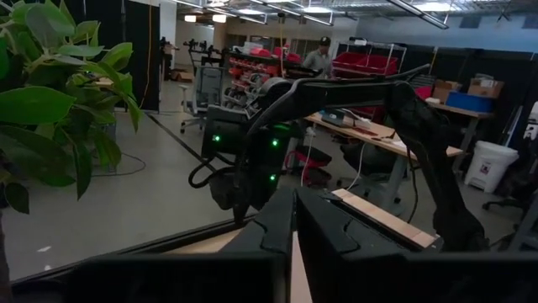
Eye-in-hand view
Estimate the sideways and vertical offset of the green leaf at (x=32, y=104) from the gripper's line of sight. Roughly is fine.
left 16 cm, up 3 cm
